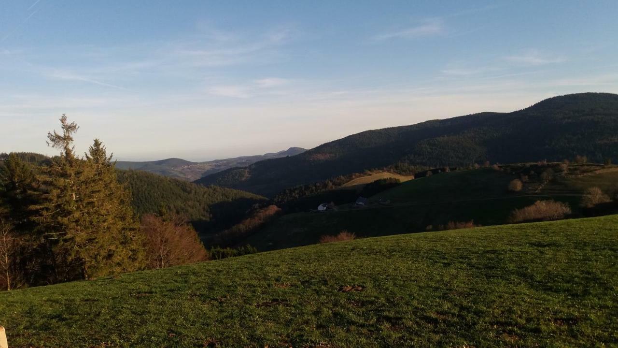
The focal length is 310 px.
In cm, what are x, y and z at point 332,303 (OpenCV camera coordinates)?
(109, 604, 1444)

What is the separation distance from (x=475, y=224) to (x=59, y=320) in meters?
81.8

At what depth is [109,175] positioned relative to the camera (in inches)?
1580

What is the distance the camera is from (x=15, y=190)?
33.9 metres

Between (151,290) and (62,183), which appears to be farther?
(62,183)

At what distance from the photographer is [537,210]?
6016cm

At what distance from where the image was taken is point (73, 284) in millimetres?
24219

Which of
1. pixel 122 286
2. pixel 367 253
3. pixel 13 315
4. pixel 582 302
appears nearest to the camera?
pixel 582 302

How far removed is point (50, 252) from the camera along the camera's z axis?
34.0 metres

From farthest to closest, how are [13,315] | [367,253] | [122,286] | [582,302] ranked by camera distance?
[367,253]
[122,286]
[13,315]
[582,302]

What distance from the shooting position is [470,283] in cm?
1559

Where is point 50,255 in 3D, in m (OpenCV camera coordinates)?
(-28.65, 9.07, 34.31)

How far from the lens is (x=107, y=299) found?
1803 cm

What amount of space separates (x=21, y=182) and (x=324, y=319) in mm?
38763

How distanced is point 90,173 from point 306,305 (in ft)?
96.0

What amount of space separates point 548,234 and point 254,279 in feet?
78.2

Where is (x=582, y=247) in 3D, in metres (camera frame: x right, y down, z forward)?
(17.54, 4.70, 19.89)

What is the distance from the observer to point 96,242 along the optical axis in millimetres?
31531

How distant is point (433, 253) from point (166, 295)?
18432 mm

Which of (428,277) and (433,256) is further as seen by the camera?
(433,256)

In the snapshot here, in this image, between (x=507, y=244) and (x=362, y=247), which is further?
(x=362, y=247)

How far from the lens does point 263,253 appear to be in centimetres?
3622

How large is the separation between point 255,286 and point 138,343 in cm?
757
